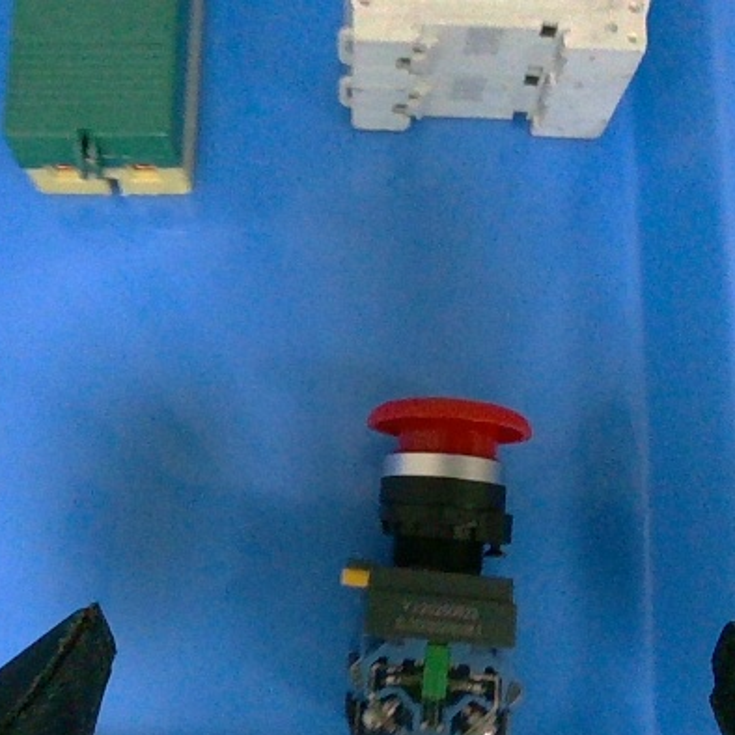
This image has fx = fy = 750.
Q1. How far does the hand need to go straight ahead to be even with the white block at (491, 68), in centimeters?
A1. 14.2

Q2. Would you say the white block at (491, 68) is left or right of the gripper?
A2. right

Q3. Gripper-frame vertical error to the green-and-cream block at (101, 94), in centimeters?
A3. 5.6 up

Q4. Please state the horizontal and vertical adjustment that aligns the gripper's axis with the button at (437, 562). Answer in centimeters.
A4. 1.3 right / 2.8 down

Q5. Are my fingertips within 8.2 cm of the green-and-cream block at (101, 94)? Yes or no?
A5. no

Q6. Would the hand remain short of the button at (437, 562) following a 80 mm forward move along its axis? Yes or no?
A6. no

